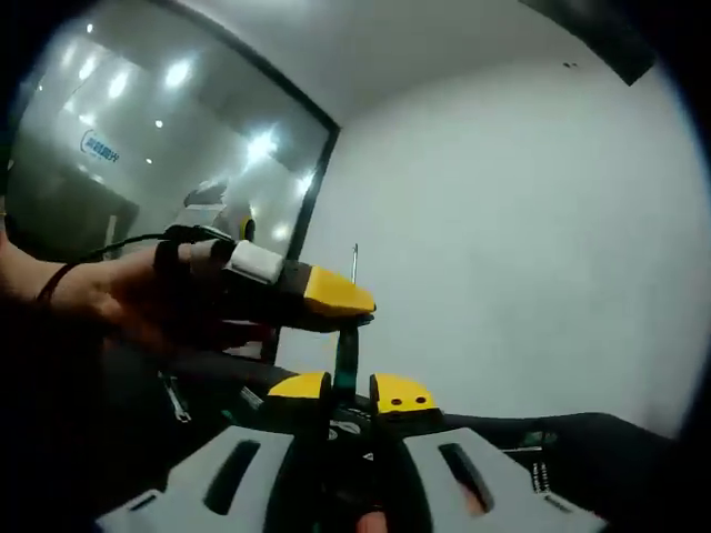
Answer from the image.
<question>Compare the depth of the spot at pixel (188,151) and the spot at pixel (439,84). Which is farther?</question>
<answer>the spot at pixel (439,84)</answer>
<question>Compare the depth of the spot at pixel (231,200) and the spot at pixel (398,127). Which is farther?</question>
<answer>the spot at pixel (398,127)</answer>
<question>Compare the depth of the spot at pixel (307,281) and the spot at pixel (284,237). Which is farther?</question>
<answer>the spot at pixel (284,237)</answer>
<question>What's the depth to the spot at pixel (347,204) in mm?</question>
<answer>1070 millimetres</answer>
